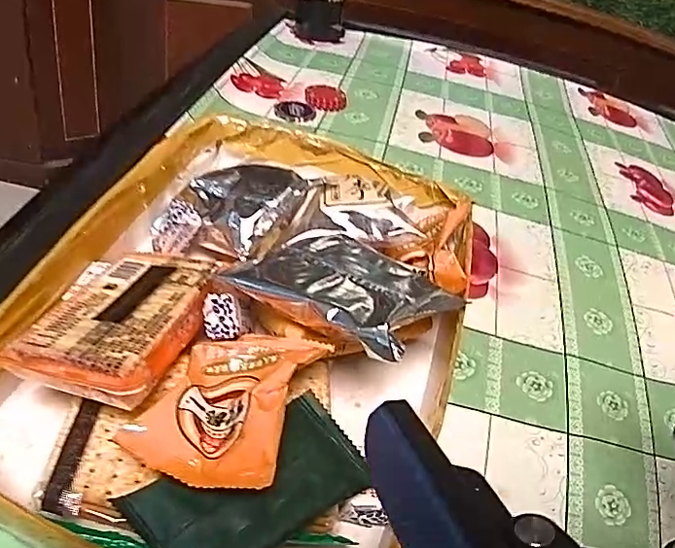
Using depth, how far is the fruit-print tablecloth at [588, 310] from the surface at [403, 203], in mm?
144 mm
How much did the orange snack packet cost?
Can't tell from the photo.
depth from camera for the fruit-print tablecloth at [588, 310]
I need it in mm.
373 mm
What's the camera's distance to the surface at [605, 36], in mm?
1234 mm
How far into the scene is the surface at [403, 203], counting from the camera, in mm?
385 mm
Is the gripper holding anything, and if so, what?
It doesn't appear to be holding anything.
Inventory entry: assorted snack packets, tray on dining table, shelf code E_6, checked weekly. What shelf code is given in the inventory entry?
E_6
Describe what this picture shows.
A tray of assorted packaged snacks, including orange, silver and dark green wrappers, sits on a table with a green and white fruit-patterned cloth, with a dark gripper in the foreground.
